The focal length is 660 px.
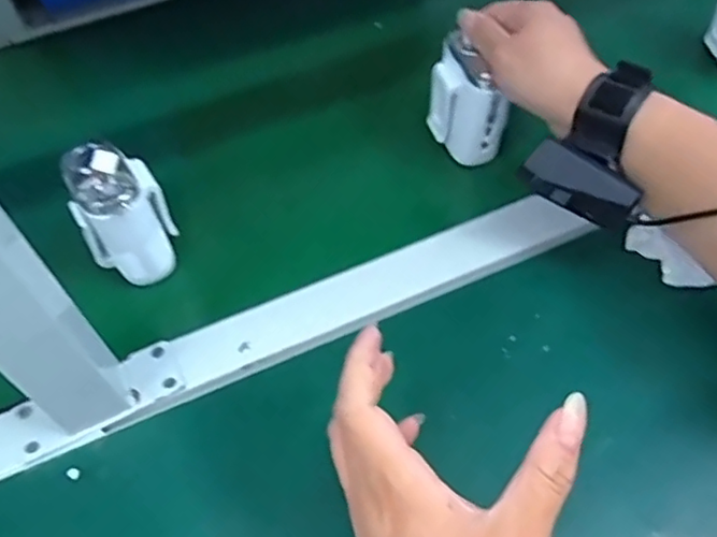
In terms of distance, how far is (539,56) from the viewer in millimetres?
434

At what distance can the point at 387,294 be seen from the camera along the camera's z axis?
1.464 ft

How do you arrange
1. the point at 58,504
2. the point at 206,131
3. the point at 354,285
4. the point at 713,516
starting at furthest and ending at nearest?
the point at 206,131 → the point at 354,285 → the point at 58,504 → the point at 713,516

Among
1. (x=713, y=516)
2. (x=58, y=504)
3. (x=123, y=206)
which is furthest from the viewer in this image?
(x=123, y=206)

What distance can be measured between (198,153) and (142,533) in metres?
0.398

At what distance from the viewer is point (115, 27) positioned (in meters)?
0.713

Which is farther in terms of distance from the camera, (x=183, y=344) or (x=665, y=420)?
(x=183, y=344)

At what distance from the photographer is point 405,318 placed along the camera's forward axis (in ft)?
1.381

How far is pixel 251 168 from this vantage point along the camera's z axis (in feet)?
2.226

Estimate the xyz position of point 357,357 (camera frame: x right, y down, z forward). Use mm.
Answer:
(0, 39, 288)

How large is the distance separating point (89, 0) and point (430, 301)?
1.604 ft

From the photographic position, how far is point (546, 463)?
0.819 ft

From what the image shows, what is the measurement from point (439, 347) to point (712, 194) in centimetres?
18.8

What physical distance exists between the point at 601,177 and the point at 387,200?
0.300m

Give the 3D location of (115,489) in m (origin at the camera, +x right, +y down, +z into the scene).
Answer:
(-0.139, 0.127, 0.378)

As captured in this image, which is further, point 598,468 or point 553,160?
point 553,160

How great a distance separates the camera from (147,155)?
25.83 inches

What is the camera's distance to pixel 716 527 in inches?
13.18

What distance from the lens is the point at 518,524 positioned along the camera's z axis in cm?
24.5

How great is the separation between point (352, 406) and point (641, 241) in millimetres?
272

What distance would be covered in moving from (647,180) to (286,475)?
290mm

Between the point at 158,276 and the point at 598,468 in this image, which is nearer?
the point at 598,468

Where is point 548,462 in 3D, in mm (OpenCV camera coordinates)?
(73, 75, 250)
